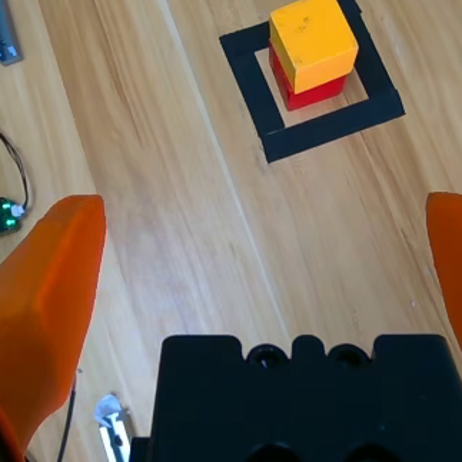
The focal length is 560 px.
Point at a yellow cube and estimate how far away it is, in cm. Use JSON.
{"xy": [313, 39], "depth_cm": 32.2}
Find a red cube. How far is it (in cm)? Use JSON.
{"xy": [308, 89], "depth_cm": 35.5}
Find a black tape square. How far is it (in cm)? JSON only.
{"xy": [253, 89], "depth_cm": 40.2}
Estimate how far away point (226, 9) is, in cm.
41.5
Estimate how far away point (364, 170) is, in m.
0.385
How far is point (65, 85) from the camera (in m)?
0.410
